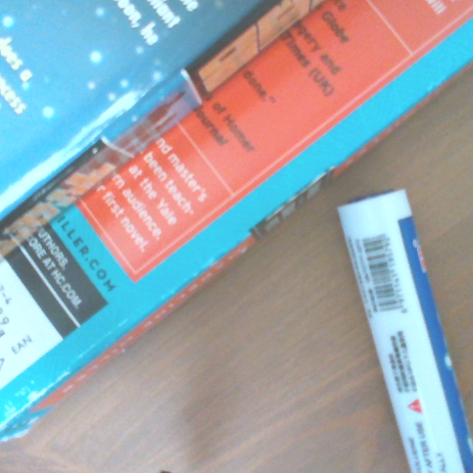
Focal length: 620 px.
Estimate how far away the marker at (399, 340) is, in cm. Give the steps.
Physical span ≈ 1.6 cm
Edges: (376, 347), (441, 329)
Span in pixels = √((441 - 376)² + (347 - 329)²) = 67 px
Depth = focal length × physical span / span in pixels = 620 × 1.6 / 67 = 14.8 cm
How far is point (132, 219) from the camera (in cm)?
13.7
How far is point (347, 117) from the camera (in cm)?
13.4
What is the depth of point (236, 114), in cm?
13.5
